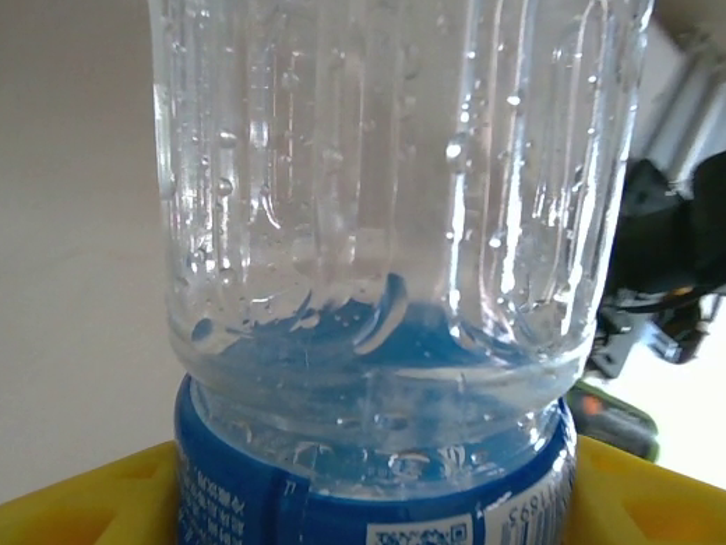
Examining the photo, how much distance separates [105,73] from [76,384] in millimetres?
172

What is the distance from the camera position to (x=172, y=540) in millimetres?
78

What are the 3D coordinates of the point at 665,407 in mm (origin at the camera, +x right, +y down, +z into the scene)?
(248, 111, 449)

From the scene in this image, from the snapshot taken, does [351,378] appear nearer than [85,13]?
Yes

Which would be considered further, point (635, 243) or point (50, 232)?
point (635, 243)

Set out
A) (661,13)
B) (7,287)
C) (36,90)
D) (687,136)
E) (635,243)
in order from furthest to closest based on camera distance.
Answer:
(661,13), (687,136), (635,243), (36,90), (7,287)

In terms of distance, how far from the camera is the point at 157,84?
0.994 ft

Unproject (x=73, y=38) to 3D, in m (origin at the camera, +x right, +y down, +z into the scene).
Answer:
(-0.162, -0.131, 0.303)

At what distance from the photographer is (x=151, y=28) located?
31.8 centimetres

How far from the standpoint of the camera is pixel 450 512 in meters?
0.04

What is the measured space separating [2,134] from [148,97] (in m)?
0.08

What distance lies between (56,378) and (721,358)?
523 millimetres

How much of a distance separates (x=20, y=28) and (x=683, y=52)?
586 mm

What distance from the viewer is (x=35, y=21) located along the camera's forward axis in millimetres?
296

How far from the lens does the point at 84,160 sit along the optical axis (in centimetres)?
29.3

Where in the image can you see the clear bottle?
(374,213)

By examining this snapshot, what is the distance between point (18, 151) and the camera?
0.28 metres

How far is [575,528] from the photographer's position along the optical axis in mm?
75
